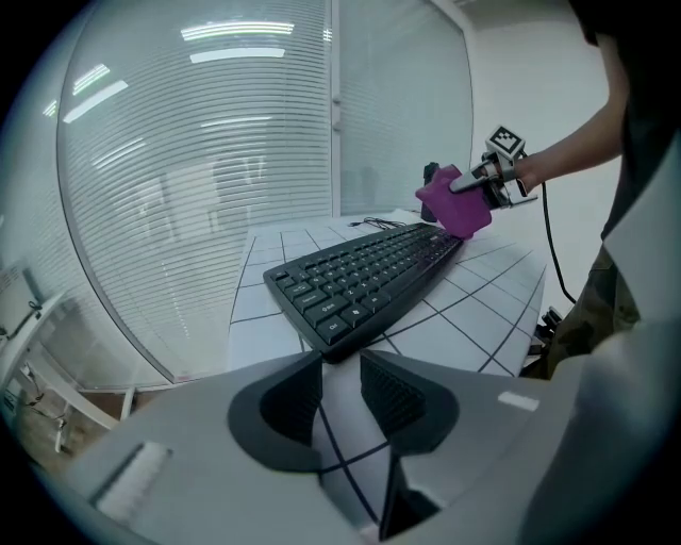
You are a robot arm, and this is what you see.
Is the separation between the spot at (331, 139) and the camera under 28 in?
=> yes
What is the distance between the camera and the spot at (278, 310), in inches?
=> 6.4
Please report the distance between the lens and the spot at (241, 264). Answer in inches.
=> 10.2
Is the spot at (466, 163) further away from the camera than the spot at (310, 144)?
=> yes
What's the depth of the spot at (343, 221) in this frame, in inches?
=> 20.5
